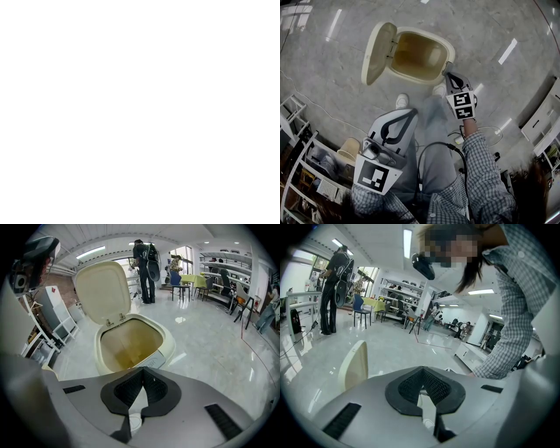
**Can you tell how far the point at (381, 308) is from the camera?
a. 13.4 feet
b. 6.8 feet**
b.

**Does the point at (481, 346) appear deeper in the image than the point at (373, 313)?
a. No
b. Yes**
b.

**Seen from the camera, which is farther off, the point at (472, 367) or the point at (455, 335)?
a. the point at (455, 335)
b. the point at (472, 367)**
a.

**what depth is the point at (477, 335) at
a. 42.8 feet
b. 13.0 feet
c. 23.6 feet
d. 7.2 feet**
b.

